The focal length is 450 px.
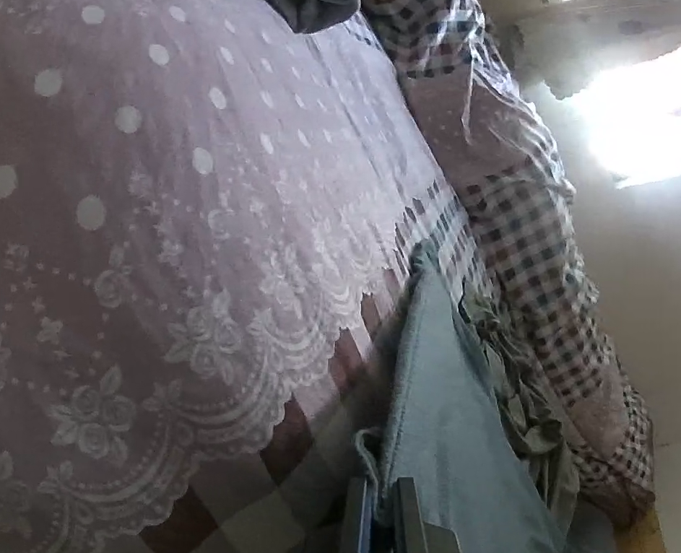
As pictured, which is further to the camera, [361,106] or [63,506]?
[361,106]

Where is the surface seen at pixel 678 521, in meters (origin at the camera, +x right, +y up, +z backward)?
(1.272, -0.841, -1.108)

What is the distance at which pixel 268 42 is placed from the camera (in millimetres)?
220

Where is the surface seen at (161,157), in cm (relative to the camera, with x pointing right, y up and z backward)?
(-5.4, 3.9, -12.5)

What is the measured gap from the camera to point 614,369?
1.089m

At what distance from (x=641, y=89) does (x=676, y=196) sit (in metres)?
0.395

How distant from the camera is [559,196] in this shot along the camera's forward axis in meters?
0.928

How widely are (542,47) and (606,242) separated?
2.274 ft

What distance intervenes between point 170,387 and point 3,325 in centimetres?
5.2

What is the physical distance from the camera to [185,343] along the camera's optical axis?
0.400 feet

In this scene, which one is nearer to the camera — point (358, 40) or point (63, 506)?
point (63, 506)

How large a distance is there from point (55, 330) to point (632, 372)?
6.001 ft

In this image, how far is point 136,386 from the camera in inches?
4.40

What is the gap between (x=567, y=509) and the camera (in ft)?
1.788

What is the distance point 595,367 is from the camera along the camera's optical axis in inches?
39.77

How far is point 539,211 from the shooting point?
34.41 inches

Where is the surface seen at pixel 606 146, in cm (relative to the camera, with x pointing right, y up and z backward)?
(84.2, 47.7, -123.3)

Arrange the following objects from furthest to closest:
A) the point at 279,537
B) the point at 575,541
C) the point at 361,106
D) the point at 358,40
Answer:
the point at 575,541 → the point at 358,40 → the point at 361,106 → the point at 279,537

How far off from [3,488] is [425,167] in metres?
0.645

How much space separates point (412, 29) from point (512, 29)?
593 millimetres

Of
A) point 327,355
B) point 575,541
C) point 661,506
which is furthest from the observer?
point 661,506

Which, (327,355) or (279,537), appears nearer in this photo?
(279,537)

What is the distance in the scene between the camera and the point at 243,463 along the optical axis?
129mm
